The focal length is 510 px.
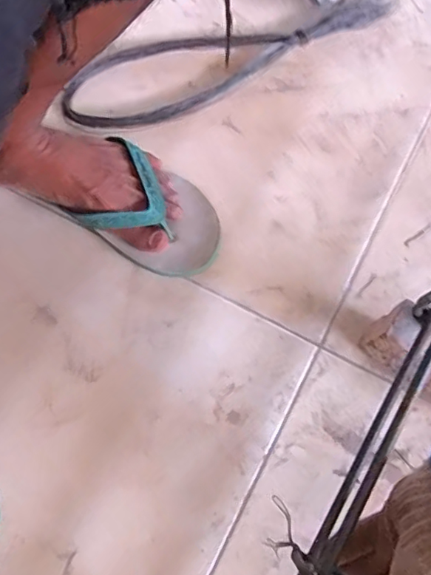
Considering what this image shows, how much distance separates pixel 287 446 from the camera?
499mm

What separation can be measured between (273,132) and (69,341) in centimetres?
33.7

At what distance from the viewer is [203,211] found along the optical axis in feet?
1.808

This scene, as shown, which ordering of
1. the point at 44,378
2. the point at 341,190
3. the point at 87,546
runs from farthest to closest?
the point at 341,190, the point at 44,378, the point at 87,546

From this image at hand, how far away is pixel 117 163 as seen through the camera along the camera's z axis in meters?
0.543

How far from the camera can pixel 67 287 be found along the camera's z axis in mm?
539

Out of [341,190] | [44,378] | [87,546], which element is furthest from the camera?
[341,190]

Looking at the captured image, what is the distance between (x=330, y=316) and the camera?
0.544m

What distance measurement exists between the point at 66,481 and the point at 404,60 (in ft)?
2.042

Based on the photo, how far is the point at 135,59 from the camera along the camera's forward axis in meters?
0.623

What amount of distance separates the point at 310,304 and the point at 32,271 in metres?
0.301

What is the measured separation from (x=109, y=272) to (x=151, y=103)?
0.223 m

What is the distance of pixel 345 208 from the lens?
584 mm

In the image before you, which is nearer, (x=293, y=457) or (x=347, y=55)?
(x=293, y=457)

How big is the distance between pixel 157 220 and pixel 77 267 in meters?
0.103

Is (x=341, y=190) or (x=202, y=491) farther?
(x=341, y=190)

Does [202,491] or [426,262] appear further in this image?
[426,262]

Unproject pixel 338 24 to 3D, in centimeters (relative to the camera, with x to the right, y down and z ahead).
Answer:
(15.0, -32.1, 63.3)

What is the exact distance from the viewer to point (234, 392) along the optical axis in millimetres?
513

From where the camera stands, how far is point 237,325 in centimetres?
53.6

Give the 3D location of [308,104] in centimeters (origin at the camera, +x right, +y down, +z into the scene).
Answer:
(11.1, -21.9, 61.9)

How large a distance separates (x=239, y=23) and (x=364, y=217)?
302 millimetres

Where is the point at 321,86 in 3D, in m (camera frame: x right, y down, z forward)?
(0.128, -0.244, 0.627)
